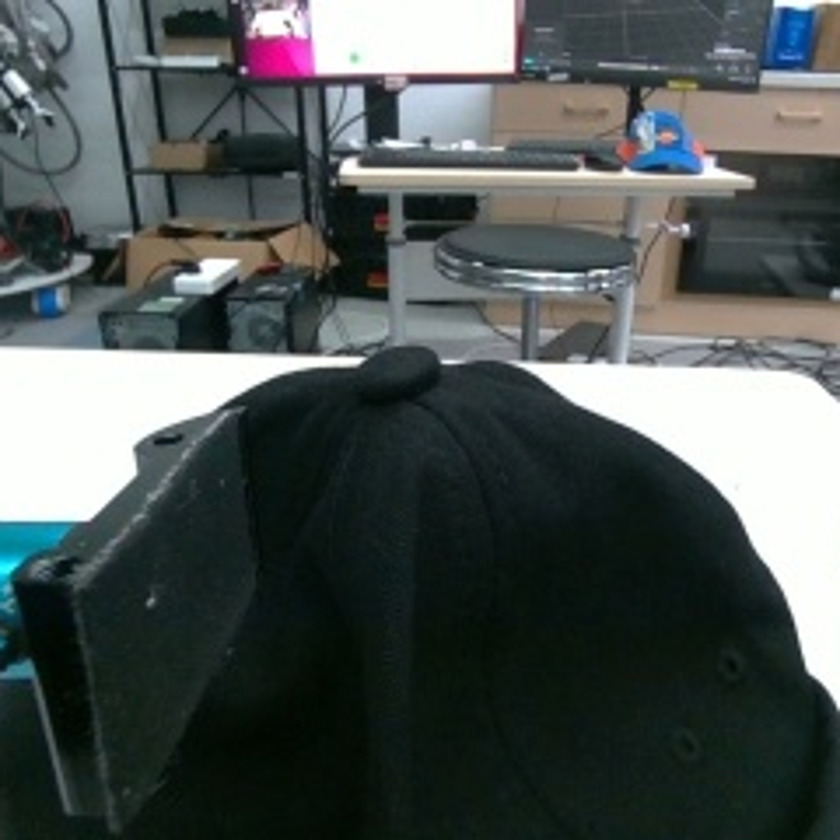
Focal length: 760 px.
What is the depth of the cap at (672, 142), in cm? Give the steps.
Real size ≈ 15.5 cm
Endpoints: (628, 139), (702, 145)
Size in pixels = √((702 − 628)² + (145 − 139)²) = 74 px
Depth = focal length × real size / size in pixels = 760 × 15.5 / 74 = 159.2 cm
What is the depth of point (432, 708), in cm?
12.4
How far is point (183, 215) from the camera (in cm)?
336.9
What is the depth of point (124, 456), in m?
0.35
